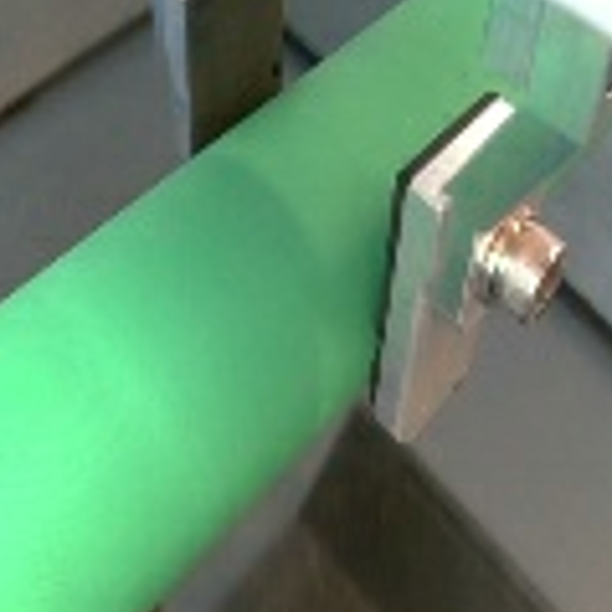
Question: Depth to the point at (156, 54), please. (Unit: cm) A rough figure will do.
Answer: Roughly 42 cm from the viewpoint.

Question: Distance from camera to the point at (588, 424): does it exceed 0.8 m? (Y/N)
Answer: N

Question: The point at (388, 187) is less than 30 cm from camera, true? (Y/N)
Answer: Y

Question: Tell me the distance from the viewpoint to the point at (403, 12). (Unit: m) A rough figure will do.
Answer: It's roughly 0.17 m from the lens.

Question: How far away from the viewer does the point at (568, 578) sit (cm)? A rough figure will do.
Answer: The camera is 30 cm from the point at (568, 578).

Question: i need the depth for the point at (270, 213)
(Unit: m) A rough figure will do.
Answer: 0.14 m or so.

